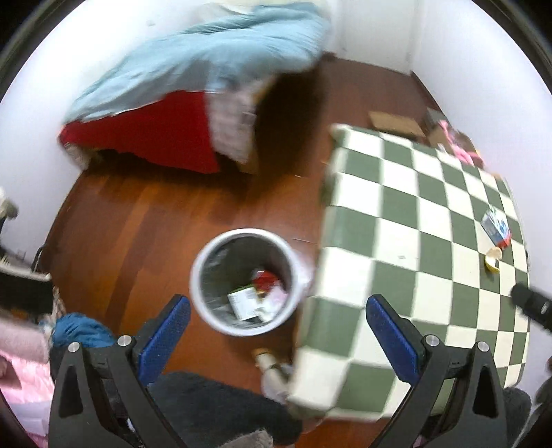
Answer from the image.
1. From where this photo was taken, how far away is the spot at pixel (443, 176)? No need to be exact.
Approx. 367mm
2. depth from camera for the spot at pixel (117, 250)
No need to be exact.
Approx. 836mm
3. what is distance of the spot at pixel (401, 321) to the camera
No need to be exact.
Approx. 79mm
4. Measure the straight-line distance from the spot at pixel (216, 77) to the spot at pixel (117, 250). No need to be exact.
Approx. 896mm
